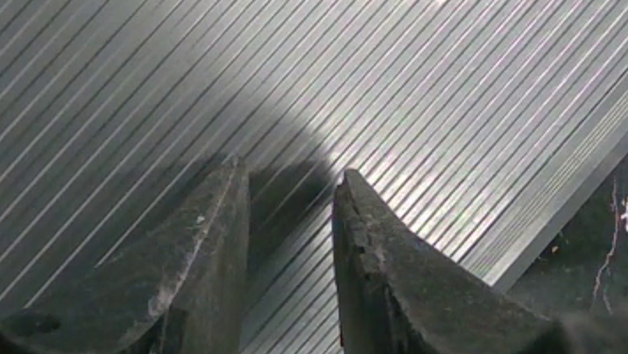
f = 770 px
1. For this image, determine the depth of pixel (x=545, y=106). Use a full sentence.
The distance between the lens and pixel (x=545, y=106) is 16.6 centimetres.
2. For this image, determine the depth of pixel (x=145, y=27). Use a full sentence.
The distance between the lens and pixel (x=145, y=27) is 13.8 centimetres.
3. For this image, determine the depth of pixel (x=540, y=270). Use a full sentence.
The distance between the lens and pixel (x=540, y=270) is 29.8 centimetres.
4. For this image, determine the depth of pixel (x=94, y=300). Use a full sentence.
The distance between the lens and pixel (x=94, y=300) is 8.3 centimetres.
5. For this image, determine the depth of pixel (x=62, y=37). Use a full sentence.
The distance between the lens and pixel (x=62, y=37) is 13.5 centimetres.
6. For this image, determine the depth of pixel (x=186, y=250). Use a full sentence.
The distance between the lens and pixel (x=186, y=250) is 9.9 centimetres.
